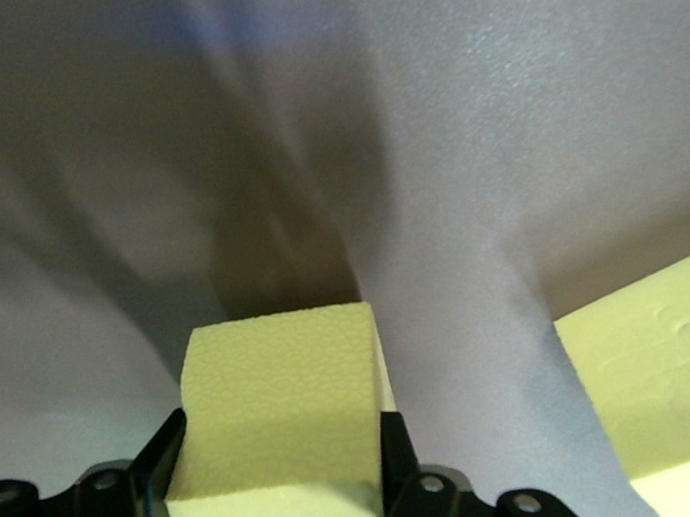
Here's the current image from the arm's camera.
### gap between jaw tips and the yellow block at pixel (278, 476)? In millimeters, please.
About 47 mm.

